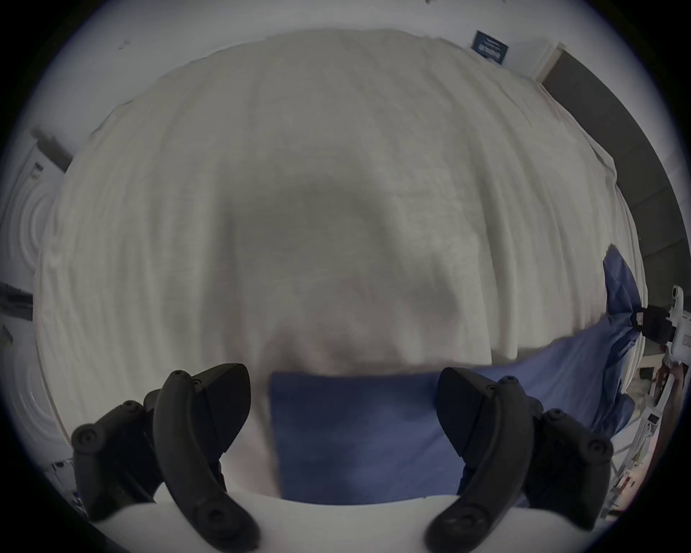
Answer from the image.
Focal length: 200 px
- Estimate the distance from the camera to point column 471, row 203. (in centimetres)
- ~12.2 cm.
- What is the distance between the camera and point column 231, row 276? (in centimetres)
- ~10.5 cm.
- Say the depth of point column 276, row 146. (in centimetres)
- ~12.7 cm.
- How far does the camera sit from point column 254, row 170? (in centimetres)
- ~12.1 cm.
